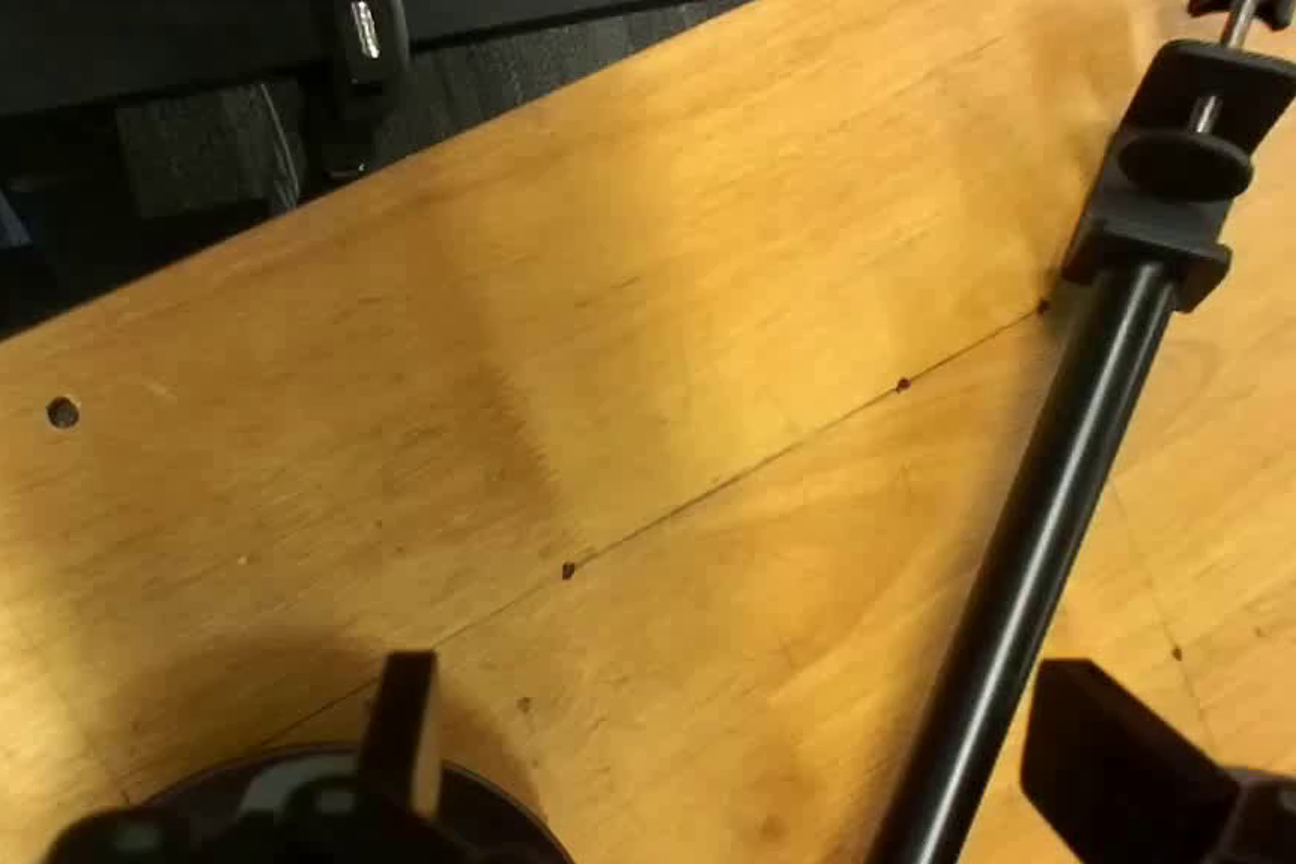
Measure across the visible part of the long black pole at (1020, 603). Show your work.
True size ≈ 2.7 cm
Endpoints: (974, 585), (1052, 616)
Size in pixels = √((1052 - 974)² + (616 - 585)²) = 84 px
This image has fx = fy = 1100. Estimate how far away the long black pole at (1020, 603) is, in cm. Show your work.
Distance = focal length × true size / size in pixels = 1100 × 2.7 / 84 = 35.4 cm
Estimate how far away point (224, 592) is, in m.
0.345
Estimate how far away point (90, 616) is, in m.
0.334
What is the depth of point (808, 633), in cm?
40.1
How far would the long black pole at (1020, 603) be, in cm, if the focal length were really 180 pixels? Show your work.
Distance = focal length × true size / size in pixels = 180 × 2.7 / 84 = 5.8 cm
